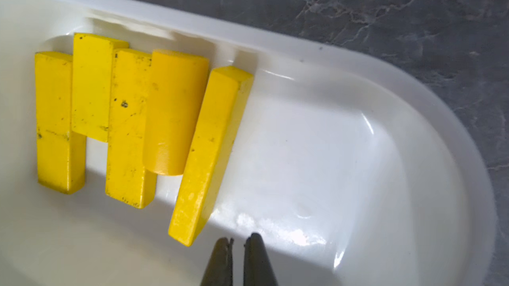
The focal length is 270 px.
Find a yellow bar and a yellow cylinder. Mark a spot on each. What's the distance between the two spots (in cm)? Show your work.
Yellow bar: at (60, 145), depth ~ 18.1 cm
Yellow cylinder: at (179, 70), depth ~ 13.0 cm
Offset in the image plane ~ 10.0 cm
Depth offset = 18.1 - 13.0 = 5.1 cm
Distance = sqrt(offset in the image plane**2 + depth offset**2) = sqrt(10.0**2 + 5.1**2) = 11.2 cm
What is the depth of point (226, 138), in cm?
13.4
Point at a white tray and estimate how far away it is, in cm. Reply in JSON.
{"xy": [356, 178], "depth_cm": 13.9}
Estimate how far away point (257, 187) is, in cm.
15.9
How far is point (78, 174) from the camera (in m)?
0.192
